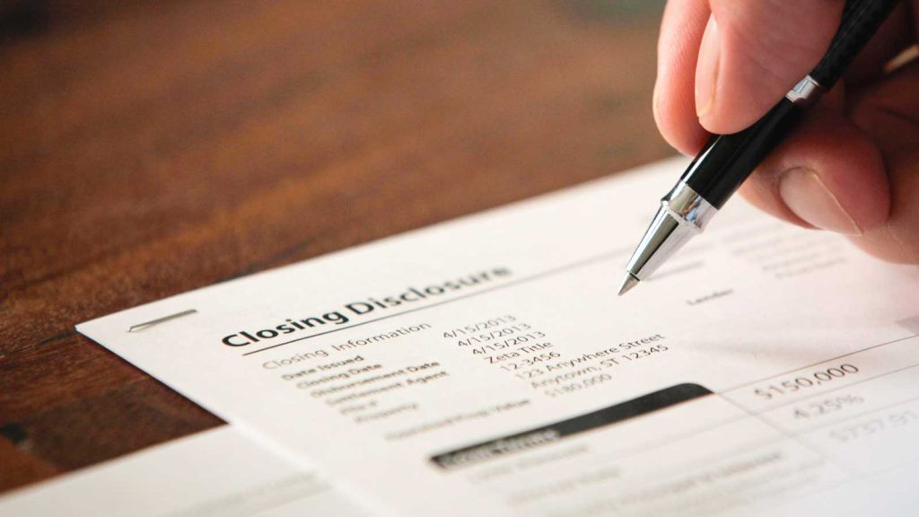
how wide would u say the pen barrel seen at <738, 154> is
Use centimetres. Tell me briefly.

Probably around 1.2 cm.

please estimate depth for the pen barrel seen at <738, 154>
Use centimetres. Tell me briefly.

Somewhere near 35.9 cm.

